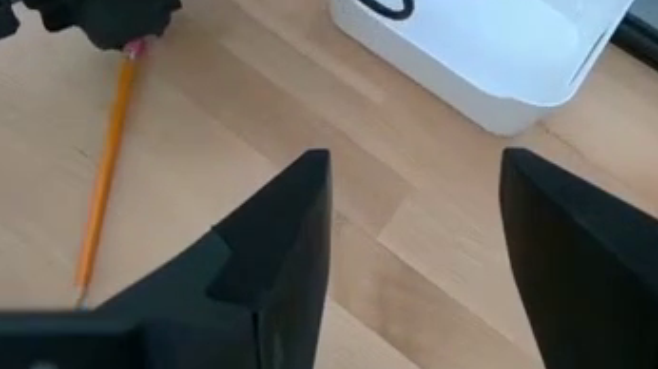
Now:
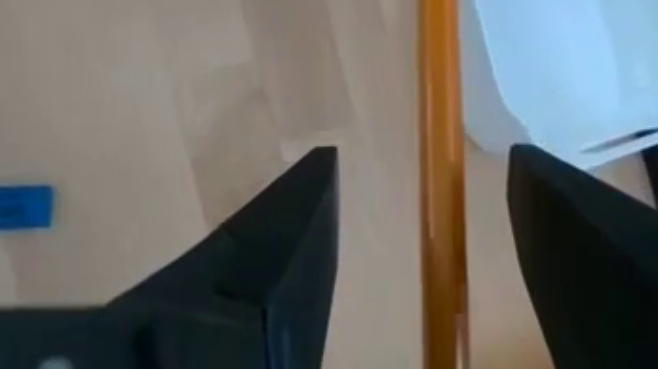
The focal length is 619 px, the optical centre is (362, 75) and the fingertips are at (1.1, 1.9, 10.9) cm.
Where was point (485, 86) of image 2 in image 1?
[469, 92]
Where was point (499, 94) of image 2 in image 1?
[481, 90]
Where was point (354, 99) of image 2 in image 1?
[400, 173]
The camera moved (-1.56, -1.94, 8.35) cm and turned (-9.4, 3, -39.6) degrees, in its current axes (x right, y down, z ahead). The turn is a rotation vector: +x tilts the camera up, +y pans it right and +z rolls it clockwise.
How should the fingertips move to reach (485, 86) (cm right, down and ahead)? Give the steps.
Match in image 1: (469, 92)
Lens distortion: small
With the camera's turn undone = (469, 92) rotated by (9.4, -3, 39.6) degrees = (437, 52)
Shift in x = 437 - 485 = -48 px
Pixels from centre = 437 - 362 = 75 px
Depth = (focal length * move right - pixels from centre * move ahead) / shift = (619 * (-1.56) - 75 * 8.35) / (-48) = (-965.64 - 626.25) / (-48) = -1591.89 / (-48) = 33.2 cm
Right of the camera = (x - centre x) * depth / focal length = (485 - 362) * 33.2 / 619 = 6.6 cm
Down from the camera = (y - centre y) * depth / focal length = (86 - 75) * 33.2 / 619 = 0.6 cm
From the fingertips = (right, down, depth) - fingertips = (6.6, 0.6, 33.2) - (1.1, 1.9, 10.9) = (5.5, -1.3, 22.3) cm
Is that point where the fingertips would close? no
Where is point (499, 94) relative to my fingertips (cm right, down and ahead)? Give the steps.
Match in image 1: (481, 90)
Lens distortion: small
With the camera's turn undone = (481, 90) rotated by (9.4, -3, 39.6) degrees = (447, 58)
Shift in x = 447 - 499 = -52 px
Pixels from centre = 447 - 362 = 85 px
Depth = (focal length * move right - pixels from centre * move ahead) / shift = (619 * (-1.56) - 85 * 8.35) / (-52) = (-965.64 - 709.75) / (-52) = -1675.39 / (-52) = 32.2 cm
Right of the camera = (x - centre x) * depth / focal length = (499 - 362) * 32.2 / 619 = 7.1 cm
Down from the camera = (y - centre y) * depth / focal length = (94 - 75) * 32.2 / 619 = 1.0 cm
From the fingertips = (right, down, depth) - fingertips = (7.1, 1.0, 32.2) - (1.1, 1.9, 10.9) = (6.0, -0.9, 21.3) cm
Is that point where the fingertips would close? no
